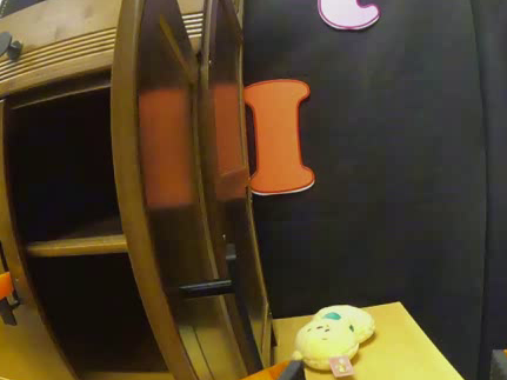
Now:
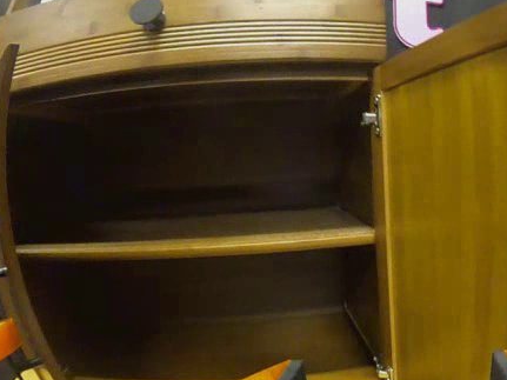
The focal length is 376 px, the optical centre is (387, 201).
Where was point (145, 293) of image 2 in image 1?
[85, 292]
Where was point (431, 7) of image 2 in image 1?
out of view
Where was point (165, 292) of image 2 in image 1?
[101, 291]
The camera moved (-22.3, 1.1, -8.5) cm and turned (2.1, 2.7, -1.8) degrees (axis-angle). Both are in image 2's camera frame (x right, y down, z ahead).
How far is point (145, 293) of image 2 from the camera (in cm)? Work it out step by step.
Match in image 1: (85, 292)
Lens distortion: too large to triangulate
Depth by eye ~ 73.4 cm
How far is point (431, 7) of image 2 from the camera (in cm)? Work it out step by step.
Match in image 1: out of view, so can't triangulate
Depth by eye ~ 100.4 cm
